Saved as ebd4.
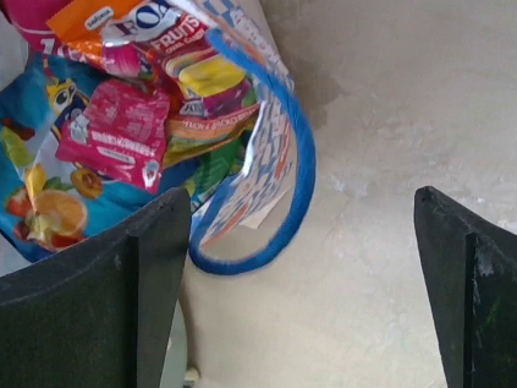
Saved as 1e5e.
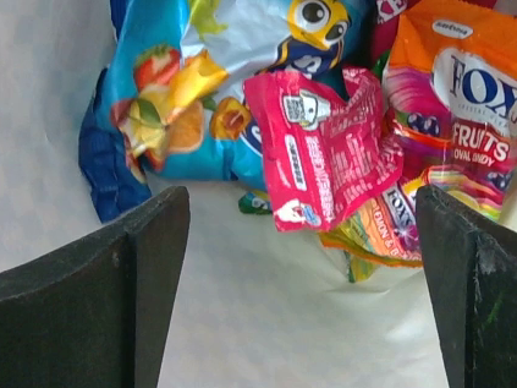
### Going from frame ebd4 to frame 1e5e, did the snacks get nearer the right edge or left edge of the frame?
Right edge

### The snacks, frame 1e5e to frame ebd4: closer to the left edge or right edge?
Left edge

